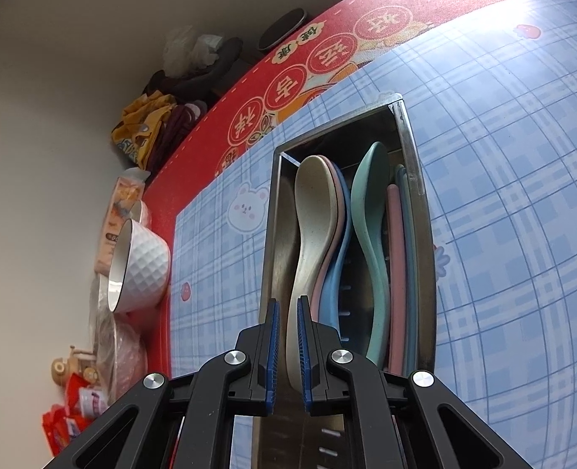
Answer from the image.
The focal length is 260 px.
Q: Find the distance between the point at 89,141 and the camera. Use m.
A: 0.68 metres
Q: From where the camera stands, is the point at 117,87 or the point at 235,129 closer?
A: The point at 235,129
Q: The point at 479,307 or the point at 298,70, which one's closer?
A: The point at 479,307
